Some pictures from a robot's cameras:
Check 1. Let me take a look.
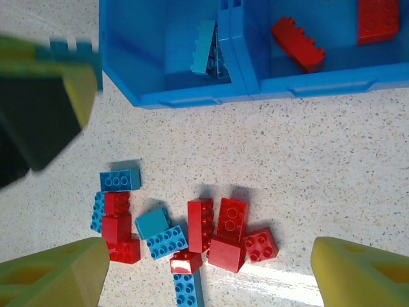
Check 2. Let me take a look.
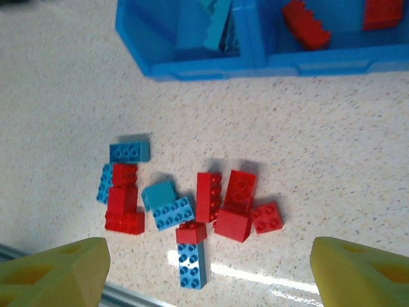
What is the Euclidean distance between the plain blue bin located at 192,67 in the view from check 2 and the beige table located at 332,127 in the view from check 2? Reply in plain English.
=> The estimated distance from the beige table located at 332,127 in the view from check 2 to the plain blue bin located at 192,67 in the view from check 2 is 18.2 cm.
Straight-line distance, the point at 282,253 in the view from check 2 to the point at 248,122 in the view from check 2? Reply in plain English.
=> From the point at 282,253 in the view from check 2 to the point at 248,122 in the view from check 2 it is 17.1 cm.
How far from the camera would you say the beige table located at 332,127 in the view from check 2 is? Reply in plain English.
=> The camera sees the beige table located at 332,127 in the view from check 2 at a depth of 29.0 cm.
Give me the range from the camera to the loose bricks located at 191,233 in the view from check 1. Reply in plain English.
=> From the lens, the loose bricks located at 191,233 in the view from check 1 is about 31.5 cm away.
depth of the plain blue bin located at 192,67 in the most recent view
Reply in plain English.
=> The plain blue bin located at 192,67 in the most recent view appears at a camera distance of 30.7 cm.
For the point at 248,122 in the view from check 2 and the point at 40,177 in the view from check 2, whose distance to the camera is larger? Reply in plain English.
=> From the camera's viewpoint, the farther of the point at 248,122 in the view from check 2 and the point at 40,177 in the view from check 2 is the point at 40,177 in the view from check 2.
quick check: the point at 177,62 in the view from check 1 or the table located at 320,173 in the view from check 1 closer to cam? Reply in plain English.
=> Between the table located at 320,173 in the view from check 1 and the point at 177,62 in the view from check 1, the nearer to the camera turns out to be the table located at 320,173 in the view from check 1.
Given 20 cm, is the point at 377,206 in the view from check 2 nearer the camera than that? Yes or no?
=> no
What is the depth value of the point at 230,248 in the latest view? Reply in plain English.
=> Looking through the camera, the point at 230,248 in the latest view is about 33.6 cm away.
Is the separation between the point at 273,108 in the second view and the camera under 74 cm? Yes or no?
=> yes
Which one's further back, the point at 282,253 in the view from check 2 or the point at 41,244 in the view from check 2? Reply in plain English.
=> Looking at the point at 282,253 in the view from check 2 and the point at 41,244 in the view from check 2, the one further back is the point at 41,244 in the view from check 2.
